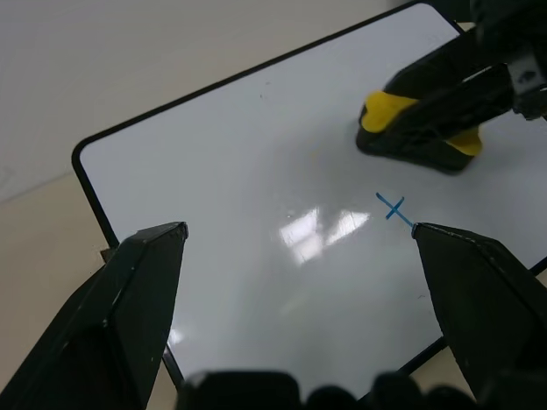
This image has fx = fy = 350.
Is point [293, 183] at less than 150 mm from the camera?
No
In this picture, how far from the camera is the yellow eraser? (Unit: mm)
About 195 mm
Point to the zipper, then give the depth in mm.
Zipper not visible
